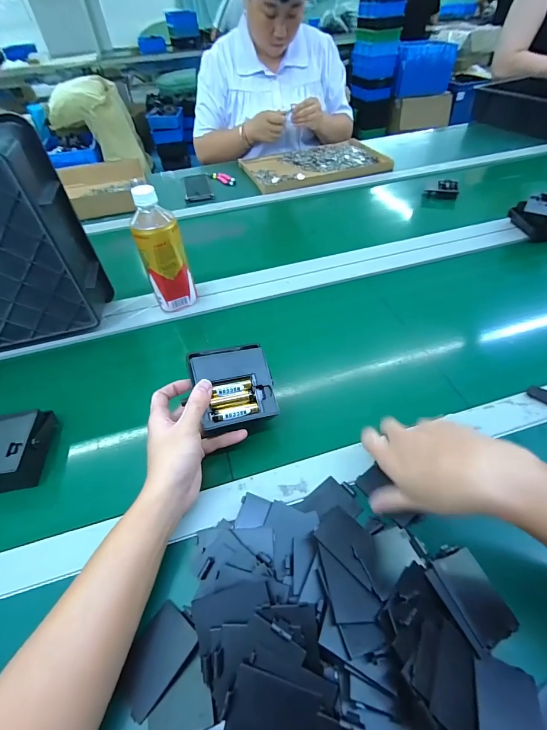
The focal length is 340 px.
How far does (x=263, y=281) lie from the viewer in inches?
24.20

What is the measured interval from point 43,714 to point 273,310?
0.540 metres

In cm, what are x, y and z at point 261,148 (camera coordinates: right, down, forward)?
(-3.9, -70.2, 110.0)

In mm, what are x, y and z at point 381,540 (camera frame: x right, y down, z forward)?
(99, 160, 310)

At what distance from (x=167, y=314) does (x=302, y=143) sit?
90.0 centimetres

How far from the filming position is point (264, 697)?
234 millimetres

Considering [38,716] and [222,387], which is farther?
[222,387]

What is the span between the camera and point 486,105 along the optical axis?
1.190 m

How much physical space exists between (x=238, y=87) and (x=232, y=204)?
19.17 inches

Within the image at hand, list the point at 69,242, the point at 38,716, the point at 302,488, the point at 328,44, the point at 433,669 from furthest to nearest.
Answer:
the point at 328,44, the point at 69,242, the point at 302,488, the point at 433,669, the point at 38,716

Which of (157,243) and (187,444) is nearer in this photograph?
(187,444)

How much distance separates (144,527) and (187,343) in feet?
1.366

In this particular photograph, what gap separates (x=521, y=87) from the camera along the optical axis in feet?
3.850

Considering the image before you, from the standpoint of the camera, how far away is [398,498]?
301 millimetres

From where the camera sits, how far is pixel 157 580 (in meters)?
0.299

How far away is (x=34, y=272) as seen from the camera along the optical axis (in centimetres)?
45.0

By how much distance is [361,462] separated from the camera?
1.217 feet

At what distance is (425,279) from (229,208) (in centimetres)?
50.8

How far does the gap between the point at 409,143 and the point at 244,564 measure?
1.466 meters

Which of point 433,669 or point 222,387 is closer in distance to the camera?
point 433,669

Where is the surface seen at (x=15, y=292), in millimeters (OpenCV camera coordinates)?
(-351, -99, 462)

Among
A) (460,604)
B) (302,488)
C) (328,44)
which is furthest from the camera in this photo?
(328,44)

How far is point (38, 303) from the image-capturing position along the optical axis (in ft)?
1.568
